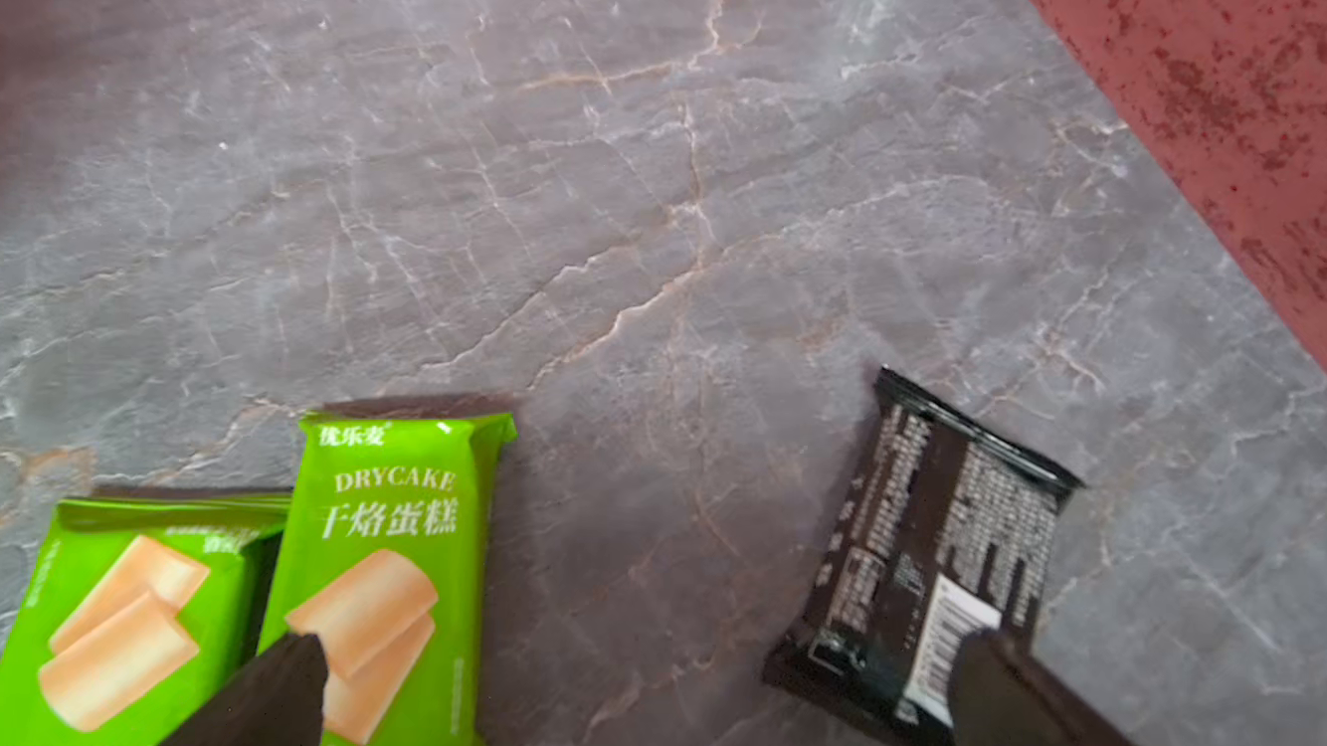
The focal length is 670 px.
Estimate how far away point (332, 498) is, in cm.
15.1
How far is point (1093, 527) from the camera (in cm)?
17.4
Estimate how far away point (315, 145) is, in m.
0.225
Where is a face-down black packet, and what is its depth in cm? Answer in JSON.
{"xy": [937, 568], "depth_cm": 15.2}
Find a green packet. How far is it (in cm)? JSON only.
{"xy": [398, 588], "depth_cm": 14.1}
